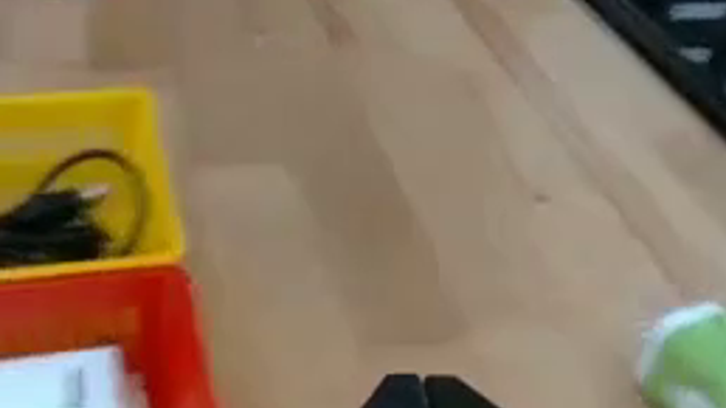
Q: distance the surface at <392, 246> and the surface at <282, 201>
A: Roughly 5.6 cm.
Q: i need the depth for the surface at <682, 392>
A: 31.4 cm, roughly.
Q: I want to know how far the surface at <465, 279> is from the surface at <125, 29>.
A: ~28.0 cm
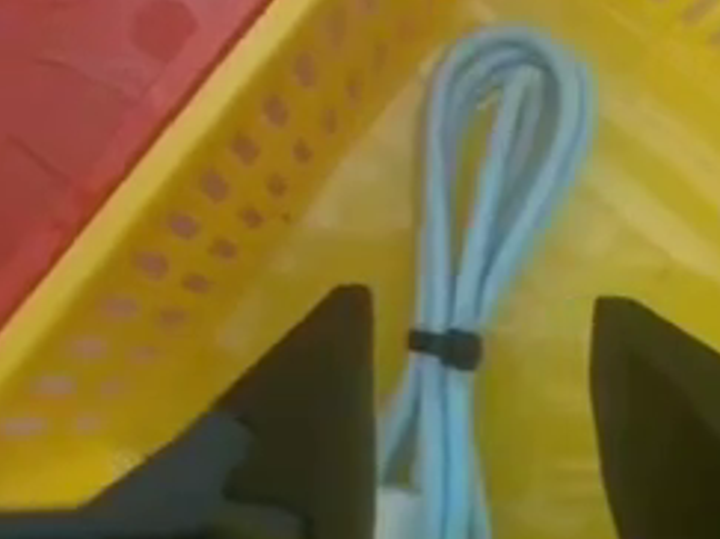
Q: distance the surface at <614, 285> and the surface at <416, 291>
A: Roughly 4.1 cm.
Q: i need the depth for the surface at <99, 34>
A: 18.1 cm, roughly.
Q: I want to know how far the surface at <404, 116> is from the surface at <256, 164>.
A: ~4.4 cm
